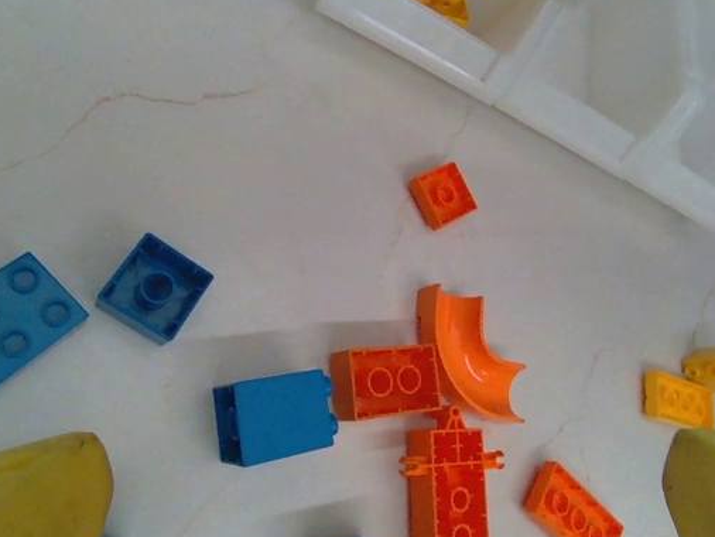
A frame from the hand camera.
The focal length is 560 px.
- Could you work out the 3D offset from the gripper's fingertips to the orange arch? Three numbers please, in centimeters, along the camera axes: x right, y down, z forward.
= (5.1, 3.1, 20.2)
